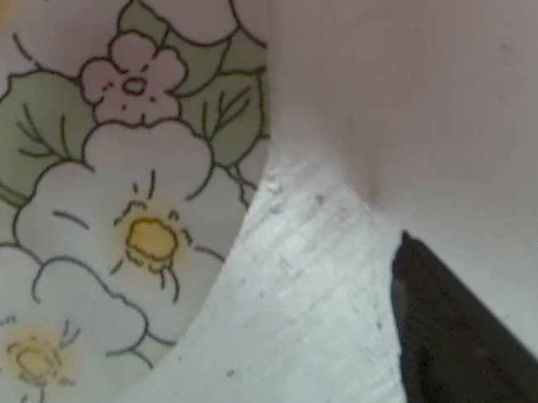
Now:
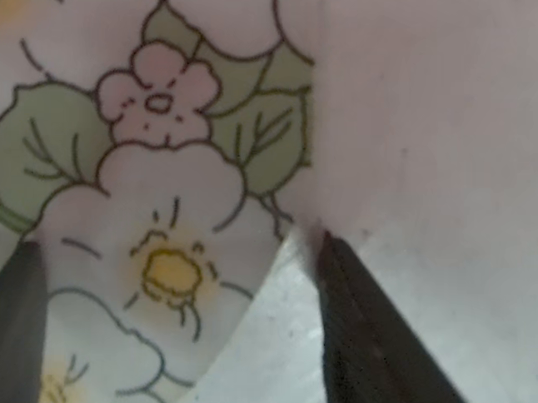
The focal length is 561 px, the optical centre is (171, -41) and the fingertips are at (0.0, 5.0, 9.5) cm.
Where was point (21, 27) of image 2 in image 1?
[13, 22]
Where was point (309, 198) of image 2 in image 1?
[269, 167]
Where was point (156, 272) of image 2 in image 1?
[138, 239]
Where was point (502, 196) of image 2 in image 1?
[439, 160]
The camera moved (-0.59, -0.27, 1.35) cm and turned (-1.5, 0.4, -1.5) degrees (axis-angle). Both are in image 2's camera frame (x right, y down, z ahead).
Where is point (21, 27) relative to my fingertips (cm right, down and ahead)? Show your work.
Match in image 1: (13, 22)
Lens distortion: small
With the camera's turn undone = (13, 22) rotated by (1.5, -0.4, 1.5) degrees = (8, 3)
Parallax in y = 3 − 27 = -24 px
Pixels from centre = 3 − (-41) = 44 px
Depth = (focal length × move down − pixels from centre × move ahead) ÷ parallax = (561 × (-0.27) − 44 × 1.35) ÷ (-24) = (-151.47 − 59.4) ÷ (-24) = -210.87 ÷ (-24) = 8.8 cm
Right of the camera = (x − centre x) × depth ÷ focal length = (21 − 171) × 8.8 ÷ 561 = -2.4 cm
Down from the camera = (y − centre y) × depth ÷ focal length = (27 − (-41)) × 8.8 ÷ 561 = 1.1 cm
From the fingertips = (right, down, depth) − fingertips = (-2.4, 1.1, 8.8) − (0.0, 5.0, 9.5) = (-2.4, -3.9, -0.7) cm
Is that point where the fingertips would close? no
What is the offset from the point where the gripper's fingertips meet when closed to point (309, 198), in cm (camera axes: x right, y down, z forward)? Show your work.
Match in image 1: (269, 167)
Lens distortion: small
With the camera's turn undone = (269, 167) rotated by (1.5, -0.4, 1.5) degrees = (259, 153)
Parallax in x = 259 − 309 = -50 px
Pixels from centre = 259 − 171 = 88 px
Depth = (focal length × move right − pixels from centre × move ahead) ÷ parallax = (561 × (-0.59) − 88 × 1.35) ÷ (-50) = (-330.99 − 118.8) ÷ (-50) = -449.79 ÷ (-50) = 9.0 cm
Right of the camera ≈ 2.2 cm
Down from the camera ≈ 3.6 cm
From the fingertips = (right, down, depth) − fingertips = (2.2, 3.6, 9.0) − (0.0, 5.0, 9.5) = (2.2, -1.4, -0.5) cm
Is that point where the fingertips would close? maybe
